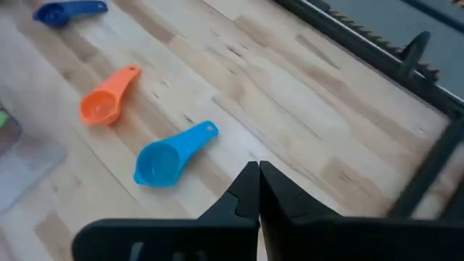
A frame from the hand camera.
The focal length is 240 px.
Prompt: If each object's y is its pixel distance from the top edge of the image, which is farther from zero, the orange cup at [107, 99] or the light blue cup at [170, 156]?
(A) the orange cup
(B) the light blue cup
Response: B

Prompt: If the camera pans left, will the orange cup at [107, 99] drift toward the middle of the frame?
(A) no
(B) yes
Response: B

